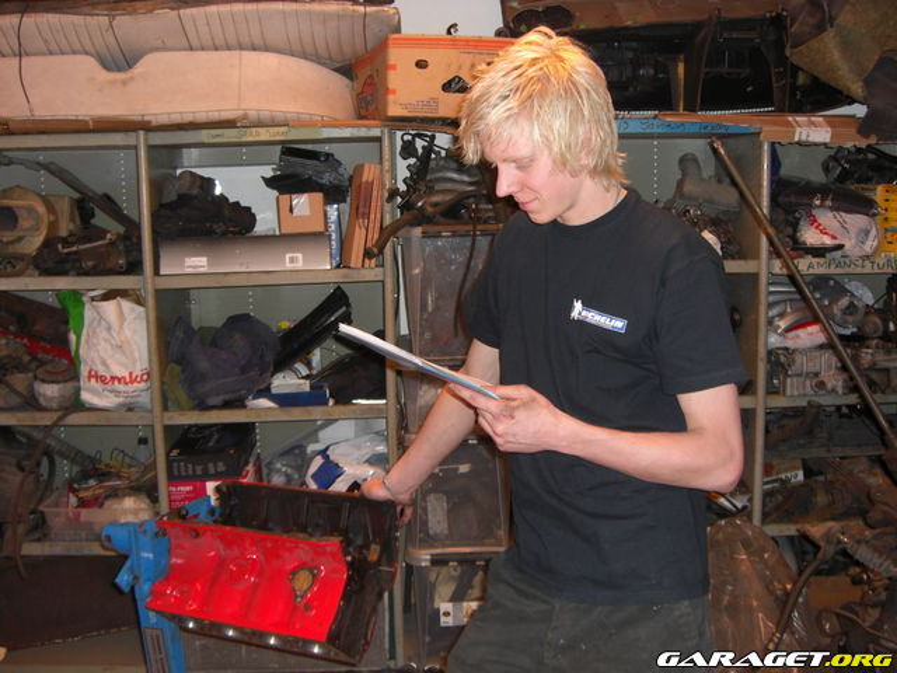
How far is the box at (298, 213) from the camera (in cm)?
311.2
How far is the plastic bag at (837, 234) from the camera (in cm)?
314.6
